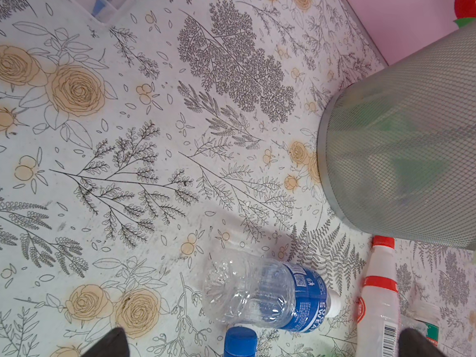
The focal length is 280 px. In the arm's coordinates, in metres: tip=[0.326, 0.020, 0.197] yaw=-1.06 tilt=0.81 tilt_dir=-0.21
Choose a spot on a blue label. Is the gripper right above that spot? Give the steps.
Blue label: pixel (308, 283)
Spot straight below the gripper: (141, 267)
Error right in the picture ≈ 0.150 m
Error up in the picture ≈ -0.022 m
Picture right, in the arm's axes = (cos(yaw), sin(yaw)) = (cos(-1.06), sin(-1.06)) = (0.489, -0.872)
Picture up, in the arm's axes = (-sin(yaw), cos(yaw)) = (0.872, 0.489)
Move = error right · picture right + error up · picture up = 0.150 · (0.489, -0.872) + (-0.022) · (0.872, 0.489) = (0.054, -0.142) m
Goal = tip + move = (0.326, 0.020) + (0.054, -0.142) = (0.380, -0.122) m
Distance to move = √(0.054² + (-0.142)²) = 0.152 m
Lined up (within 0.02 m)? 0.152 ≥ 0.02, so no
